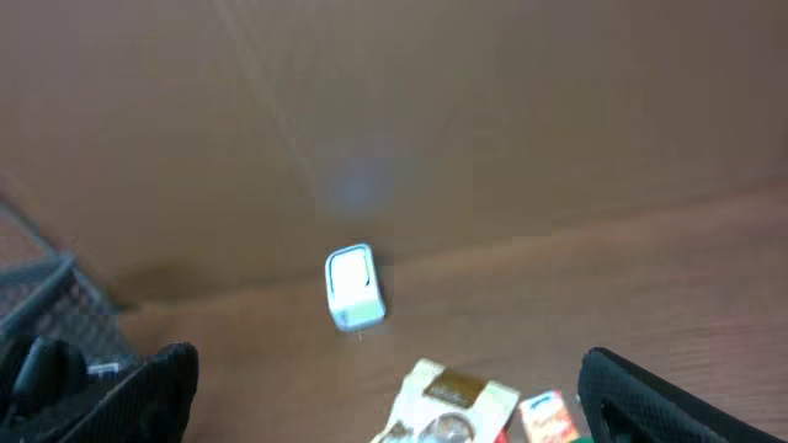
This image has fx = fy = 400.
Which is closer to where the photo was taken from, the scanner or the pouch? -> pouch
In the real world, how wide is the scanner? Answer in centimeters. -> 9.5
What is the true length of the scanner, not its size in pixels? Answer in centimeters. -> 15.2
